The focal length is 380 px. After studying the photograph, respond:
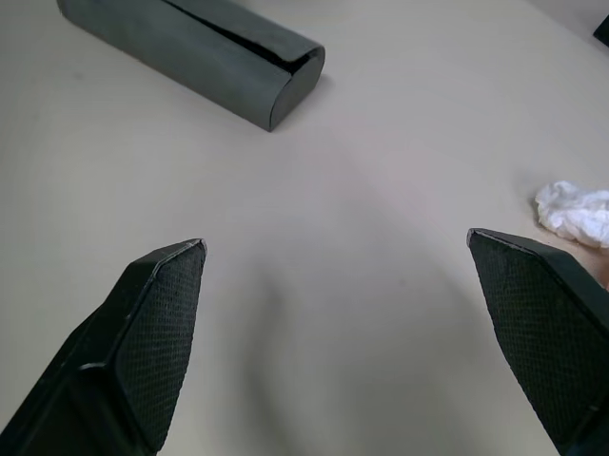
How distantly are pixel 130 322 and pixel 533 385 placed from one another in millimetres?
76

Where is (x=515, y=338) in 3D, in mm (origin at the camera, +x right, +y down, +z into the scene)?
(45, 24, 80)

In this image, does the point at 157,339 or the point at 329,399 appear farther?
the point at 329,399

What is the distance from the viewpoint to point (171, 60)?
0.701 feet

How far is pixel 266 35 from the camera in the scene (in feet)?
0.68

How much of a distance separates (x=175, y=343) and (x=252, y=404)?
2.47 inches

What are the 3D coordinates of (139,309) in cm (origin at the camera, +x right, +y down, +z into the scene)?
(-2.7, 1.4, 6.3)

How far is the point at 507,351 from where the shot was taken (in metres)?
0.08

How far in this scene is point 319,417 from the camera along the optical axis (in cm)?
12.9

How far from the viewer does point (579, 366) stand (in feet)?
0.20

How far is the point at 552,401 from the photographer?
0.07m

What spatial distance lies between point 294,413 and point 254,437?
0.051ft

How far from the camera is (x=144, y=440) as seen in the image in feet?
0.21

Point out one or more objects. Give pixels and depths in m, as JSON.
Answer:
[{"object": "case", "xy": [189, 44], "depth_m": 0.205}]

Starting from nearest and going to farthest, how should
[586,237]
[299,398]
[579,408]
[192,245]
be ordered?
[579,408]
[192,245]
[299,398]
[586,237]

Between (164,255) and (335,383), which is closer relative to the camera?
(164,255)

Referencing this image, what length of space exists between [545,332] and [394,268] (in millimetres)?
94

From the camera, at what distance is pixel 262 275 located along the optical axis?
15.6 centimetres
